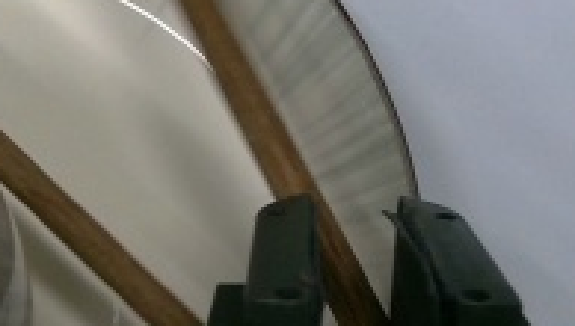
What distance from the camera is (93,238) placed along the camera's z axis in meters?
0.120

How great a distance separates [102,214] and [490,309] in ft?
0.275

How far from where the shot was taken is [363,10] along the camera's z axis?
15.9cm

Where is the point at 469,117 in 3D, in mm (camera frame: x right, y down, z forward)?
(44, -11, 156)

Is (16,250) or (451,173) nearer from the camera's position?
(16,250)

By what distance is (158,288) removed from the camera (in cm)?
12.0

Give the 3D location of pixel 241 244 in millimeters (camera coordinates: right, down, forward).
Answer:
(-9, 16, 125)

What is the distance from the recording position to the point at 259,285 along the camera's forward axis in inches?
3.10

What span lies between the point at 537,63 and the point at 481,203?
0.125 feet

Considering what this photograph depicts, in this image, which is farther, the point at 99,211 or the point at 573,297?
the point at 573,297

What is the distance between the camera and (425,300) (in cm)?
8.1

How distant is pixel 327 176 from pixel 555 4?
0.089 metres

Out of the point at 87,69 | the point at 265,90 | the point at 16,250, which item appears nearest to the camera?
the point at 16,250

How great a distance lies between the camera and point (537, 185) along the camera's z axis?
0.505 ft

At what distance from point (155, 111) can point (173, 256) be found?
0.106 ft

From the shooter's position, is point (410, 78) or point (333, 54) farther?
point (410, 78)

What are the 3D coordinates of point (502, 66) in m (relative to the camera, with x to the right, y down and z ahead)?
(0.052, -0.023, 0.159)

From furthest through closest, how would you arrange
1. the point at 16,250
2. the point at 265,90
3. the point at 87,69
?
the point at 87,69 → the point at 265,90 → the point at 16,250

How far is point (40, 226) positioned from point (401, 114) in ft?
0.276

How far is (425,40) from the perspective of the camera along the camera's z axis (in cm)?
15.9

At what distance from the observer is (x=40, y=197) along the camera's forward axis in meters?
0.118

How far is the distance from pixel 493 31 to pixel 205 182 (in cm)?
8.2

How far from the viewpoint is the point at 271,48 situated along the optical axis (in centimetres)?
12.1
